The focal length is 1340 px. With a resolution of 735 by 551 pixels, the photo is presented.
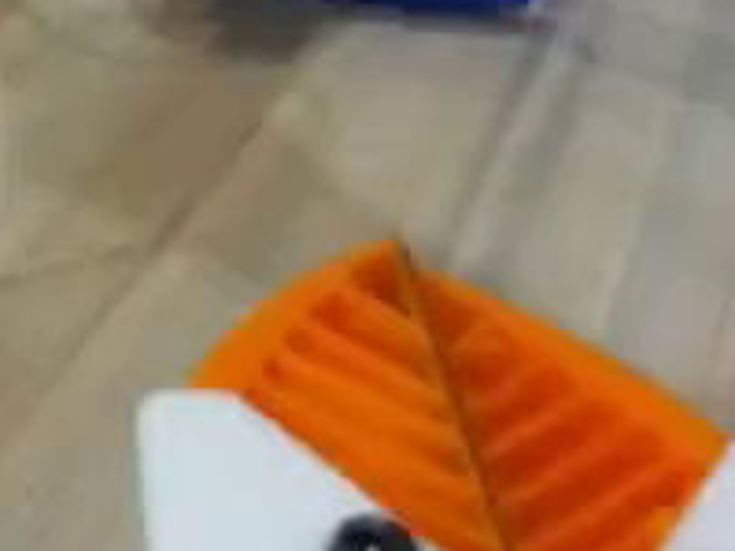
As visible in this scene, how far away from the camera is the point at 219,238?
0.48 metres

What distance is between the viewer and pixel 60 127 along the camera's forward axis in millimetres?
523

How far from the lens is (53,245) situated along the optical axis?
46.2cm

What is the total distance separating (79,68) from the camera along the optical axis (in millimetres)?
563

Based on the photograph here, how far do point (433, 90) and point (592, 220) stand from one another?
9.9 cm

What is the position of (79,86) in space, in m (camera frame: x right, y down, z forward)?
(-0.119, -0.079, 0.549)

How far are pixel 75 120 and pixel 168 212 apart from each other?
0.07 m

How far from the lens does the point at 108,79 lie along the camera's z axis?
0.56 metres

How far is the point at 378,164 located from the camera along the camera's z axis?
53.8cm

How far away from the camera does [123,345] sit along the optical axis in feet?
1.40

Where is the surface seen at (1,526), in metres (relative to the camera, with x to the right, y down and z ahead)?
(-0.100, 0.069, 0.359)

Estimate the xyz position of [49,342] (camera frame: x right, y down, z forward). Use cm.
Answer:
(-10.1, 2.2, 42.1)

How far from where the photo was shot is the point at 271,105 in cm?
56.2

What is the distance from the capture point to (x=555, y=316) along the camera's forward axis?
47.8 centimetres
